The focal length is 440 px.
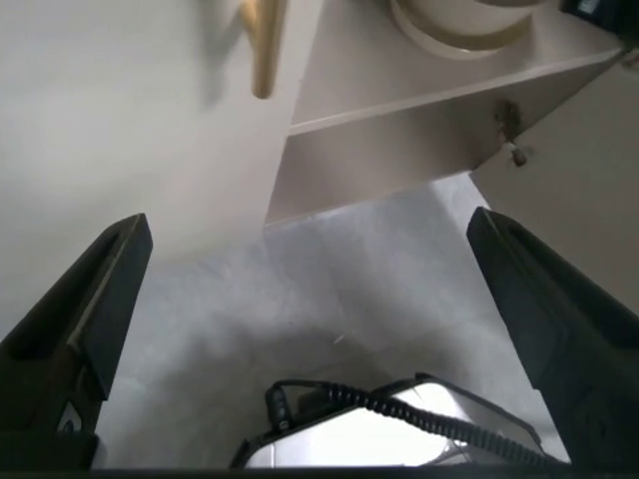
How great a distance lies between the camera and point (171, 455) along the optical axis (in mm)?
633

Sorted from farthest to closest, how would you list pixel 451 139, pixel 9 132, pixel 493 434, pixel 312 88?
1. pixel 451 139
2. pixel 493 434
3. pixel 312 88
4. pixel 9 132

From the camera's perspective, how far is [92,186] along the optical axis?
0.914 ft

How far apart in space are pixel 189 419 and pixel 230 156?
49.5 cm

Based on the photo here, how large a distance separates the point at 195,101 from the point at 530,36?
372mm

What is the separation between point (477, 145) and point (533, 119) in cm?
11.3

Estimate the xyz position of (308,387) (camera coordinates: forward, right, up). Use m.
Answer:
(0.520, -0.015, -0.180)

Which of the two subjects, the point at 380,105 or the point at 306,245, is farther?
the point at 306,245

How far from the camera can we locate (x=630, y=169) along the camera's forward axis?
515mm

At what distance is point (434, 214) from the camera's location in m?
0.83

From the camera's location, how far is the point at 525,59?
0.44m

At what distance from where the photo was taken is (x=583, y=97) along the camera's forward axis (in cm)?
52.1

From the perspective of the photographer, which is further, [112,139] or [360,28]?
[360,28]

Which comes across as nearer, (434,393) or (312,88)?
(312,88)

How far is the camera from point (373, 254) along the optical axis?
30.99 inches

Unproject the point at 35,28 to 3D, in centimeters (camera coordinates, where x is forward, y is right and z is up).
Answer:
(14.6, -10.3, 7.6)

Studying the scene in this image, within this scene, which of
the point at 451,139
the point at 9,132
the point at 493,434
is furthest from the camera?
the point at 451,139

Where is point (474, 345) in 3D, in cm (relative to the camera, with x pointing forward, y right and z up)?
(78.5, 27.0, -18.7)

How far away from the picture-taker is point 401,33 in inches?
16.36

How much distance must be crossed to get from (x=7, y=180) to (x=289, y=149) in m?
0.46

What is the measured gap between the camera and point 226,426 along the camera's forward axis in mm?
666

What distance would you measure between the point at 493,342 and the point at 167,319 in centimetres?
56.9

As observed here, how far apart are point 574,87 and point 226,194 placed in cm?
42.9
